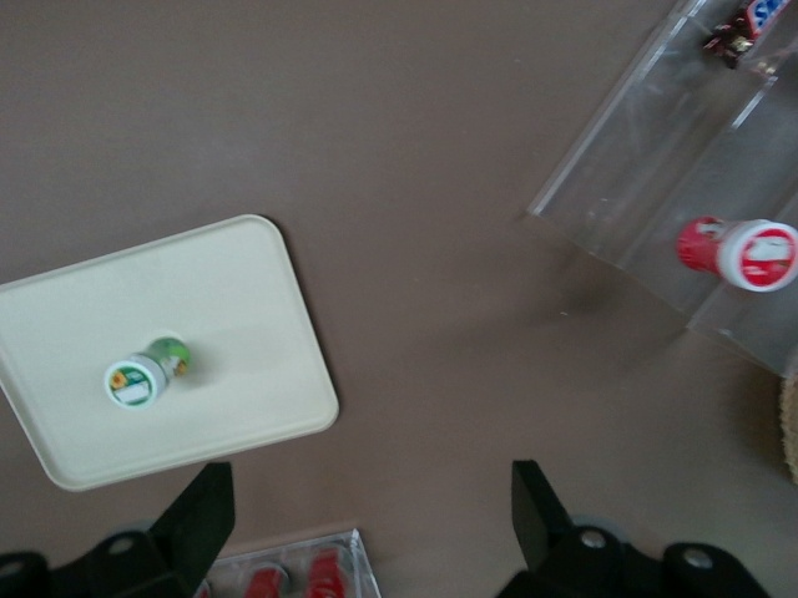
need to line up on the cream plastic rectangular tray at (217, 287), how much each way
That's 8 inches left and 1 inch up.
How far does the hand have to reach forward to get level with the cream plastic rectangular tray at (217, 287)?
It's 16 inches.
